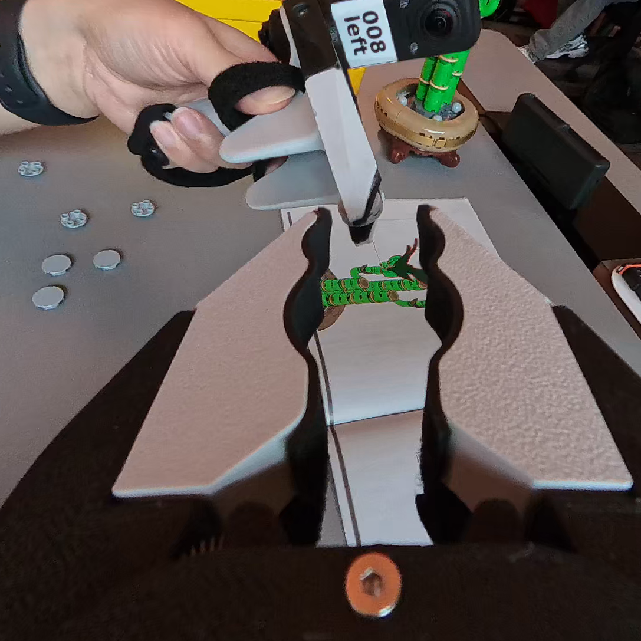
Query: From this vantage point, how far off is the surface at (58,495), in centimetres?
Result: 7.2 cm.
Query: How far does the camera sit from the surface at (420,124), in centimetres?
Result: 39.9 cm.
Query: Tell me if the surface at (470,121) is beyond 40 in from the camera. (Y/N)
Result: N.
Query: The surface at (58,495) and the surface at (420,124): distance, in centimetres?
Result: 40.5 cm.
